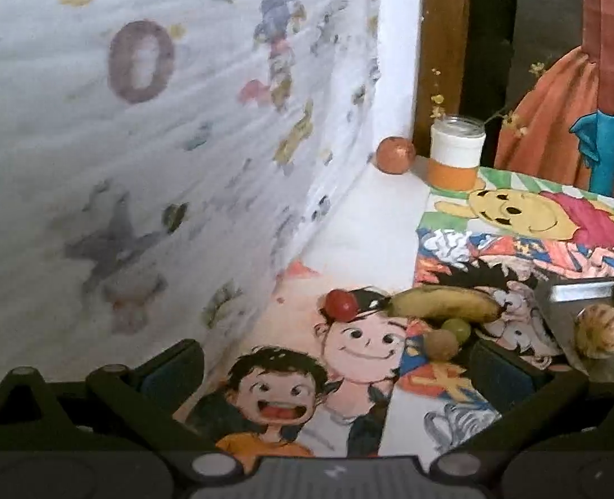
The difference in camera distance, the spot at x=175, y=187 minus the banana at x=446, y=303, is -0.167 meters.
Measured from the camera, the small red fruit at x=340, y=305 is 0.367 meters away.
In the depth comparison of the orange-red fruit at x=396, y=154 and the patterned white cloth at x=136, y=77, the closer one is the patterned white cloth.
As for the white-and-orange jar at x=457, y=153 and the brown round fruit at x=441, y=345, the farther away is the white-and-orange jar.
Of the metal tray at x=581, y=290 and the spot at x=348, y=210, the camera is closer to the metal tray at x=581, y=290.
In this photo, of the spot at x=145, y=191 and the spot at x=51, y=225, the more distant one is the spot at x=145, y=191.
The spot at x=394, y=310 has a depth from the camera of 0.368 meters.
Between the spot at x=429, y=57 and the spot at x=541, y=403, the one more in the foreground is the spot at x=541, y=403.
